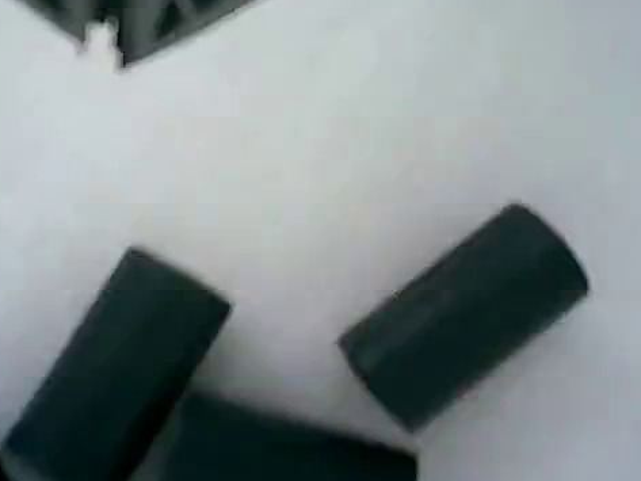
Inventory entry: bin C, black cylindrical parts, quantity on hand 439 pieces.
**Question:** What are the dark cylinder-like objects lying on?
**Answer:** They are lying on a plain, pale surface.

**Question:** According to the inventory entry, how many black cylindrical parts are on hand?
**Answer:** 439 pieces

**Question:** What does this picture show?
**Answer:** It shows a few dark, cylinder-like objects lying on a pale surface, with part of a dark gripper-like structure at the top left.

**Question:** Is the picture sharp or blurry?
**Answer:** The picture is blurry, with soft edges throughout.

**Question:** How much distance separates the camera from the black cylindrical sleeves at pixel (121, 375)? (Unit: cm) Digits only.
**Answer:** 18.2

